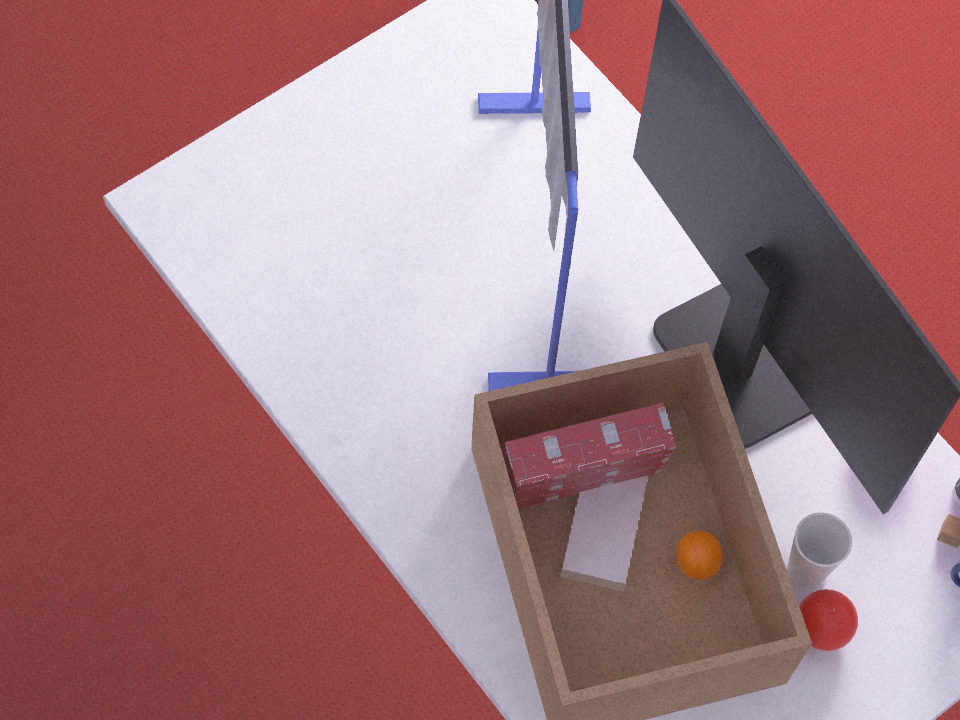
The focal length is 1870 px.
[request] The box near (589, 455) is how far from the camera, in centimetres? Number only.
[reply] 224
[request] Camera-to-cup near (818, 548) range, in centimetres? Number only.
[reply] 237
[request] Find the difference in distance from the camera, the spot at pixel (24, 718) versus the spot at pixel (505, 427). Use centimetres. Number only.
[reply] 67
[request] How far is the monitor near (782, 277) from where the picture was taken, in centimetres? Number only.
[reply] 225
[request] How much distance separates the camera from the spot at pixel (811, 635), in centimetres? Number only.
[reply] 229
[request] Tell me how far into the scene the spot at pixel (934, 341) sits, measured from the camera. Use centimetres. Number only.
[reply] 338
